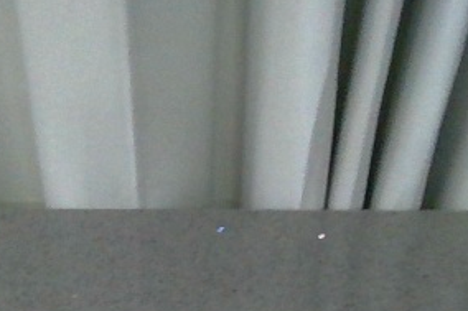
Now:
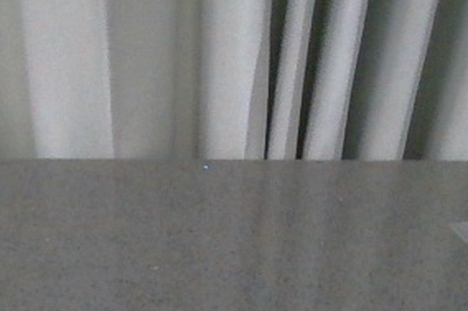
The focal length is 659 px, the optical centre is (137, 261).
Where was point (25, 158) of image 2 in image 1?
[31, 209]
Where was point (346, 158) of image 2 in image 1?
[428, 208]
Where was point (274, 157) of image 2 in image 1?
[336, 205]
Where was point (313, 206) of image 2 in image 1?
[391, 282]
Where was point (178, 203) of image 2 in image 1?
[219, 277]
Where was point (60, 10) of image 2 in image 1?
[68, 34]
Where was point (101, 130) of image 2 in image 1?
[122, 176]
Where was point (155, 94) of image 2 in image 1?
[189, 132]
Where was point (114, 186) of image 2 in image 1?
[139, 250]
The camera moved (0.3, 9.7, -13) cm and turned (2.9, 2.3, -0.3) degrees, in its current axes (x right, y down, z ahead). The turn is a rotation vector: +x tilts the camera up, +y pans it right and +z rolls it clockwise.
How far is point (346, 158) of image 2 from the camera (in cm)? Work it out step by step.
Match in image 1: (428, 208)
Lens distortion: small
Without the rotation = (428, 208) rotated by (-2.9, -2.3, 0.3) degrees = (396, 243)
Parallax in y = 243 - 158 = 85 px
Pixels from centre = 243 - 261 = -18 px
Depth = (focal length * move down - pixels from centre * move ahead) / parallax = (659 * 9.7 - (-18) * (-13)) / 85 = (6392.3 - 234) / 85 = 6158.3 / 85 = 72.5 cm
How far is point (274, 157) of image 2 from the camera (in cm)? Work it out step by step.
Match in image 1: (336, 205)
Lens distortion: small
Without the rotation = (336, 205) rotated by (-2.9, -2.3, 0.3) degrees = (307, 240)
Parallax in y = 240 - 157 = 83 px
Pixels from centre = 240 - 261 = -21 px
Depth = (focal length * move down - pixels from centre * move ahead) / parallax = (659 * 9.7 - (-21) * (-13)) / 83 = (6392.3 - 273) / 83 = 6119.3 / 83 = 73.7 cm
